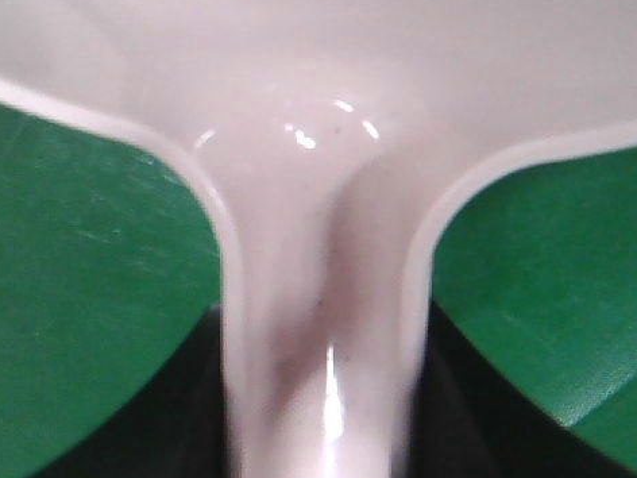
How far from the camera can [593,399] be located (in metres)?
0.201

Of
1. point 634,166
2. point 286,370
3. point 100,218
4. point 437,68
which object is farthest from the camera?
point 100,218

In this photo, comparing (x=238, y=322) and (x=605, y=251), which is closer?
(x=238, y=322)

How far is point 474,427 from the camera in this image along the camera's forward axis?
3.10 inches

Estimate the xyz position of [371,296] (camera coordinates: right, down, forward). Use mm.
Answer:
(9, 10, 116)

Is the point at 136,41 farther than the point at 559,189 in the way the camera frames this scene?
No

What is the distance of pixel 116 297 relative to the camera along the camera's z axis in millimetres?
198

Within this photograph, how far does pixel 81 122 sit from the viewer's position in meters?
0.127

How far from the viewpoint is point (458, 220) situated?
0.166 m

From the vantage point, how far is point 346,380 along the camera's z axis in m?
0.099

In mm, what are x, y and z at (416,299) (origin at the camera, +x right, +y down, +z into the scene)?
(14, 9, 99)

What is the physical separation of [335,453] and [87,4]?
8.4 centimetres

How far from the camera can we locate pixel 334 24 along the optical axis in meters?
0.112

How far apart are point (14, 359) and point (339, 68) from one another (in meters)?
0.163

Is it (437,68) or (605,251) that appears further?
(605,251)

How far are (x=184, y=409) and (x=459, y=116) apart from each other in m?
0.065

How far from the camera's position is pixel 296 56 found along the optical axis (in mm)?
111

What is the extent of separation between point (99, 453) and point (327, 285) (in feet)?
0.142

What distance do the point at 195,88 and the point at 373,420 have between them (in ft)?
0.205

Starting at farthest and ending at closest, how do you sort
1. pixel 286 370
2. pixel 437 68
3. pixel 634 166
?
pixel 634 166, pixel 437 68, pixel 286 370

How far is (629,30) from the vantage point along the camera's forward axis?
0.375 ft

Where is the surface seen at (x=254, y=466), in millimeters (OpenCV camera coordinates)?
(-7, 24, 72)

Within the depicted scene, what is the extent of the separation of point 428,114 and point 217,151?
36mm
